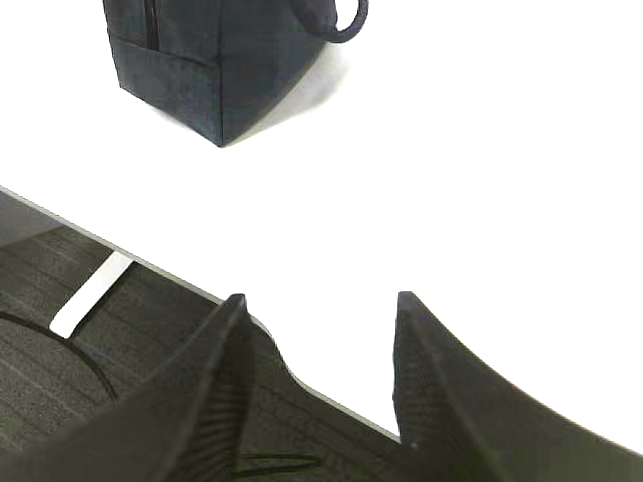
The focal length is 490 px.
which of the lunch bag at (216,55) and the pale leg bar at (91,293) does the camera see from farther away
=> The pale leg bar.
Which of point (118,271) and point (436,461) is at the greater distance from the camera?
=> Point (118,271).
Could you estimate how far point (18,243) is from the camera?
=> About 1351 mm.
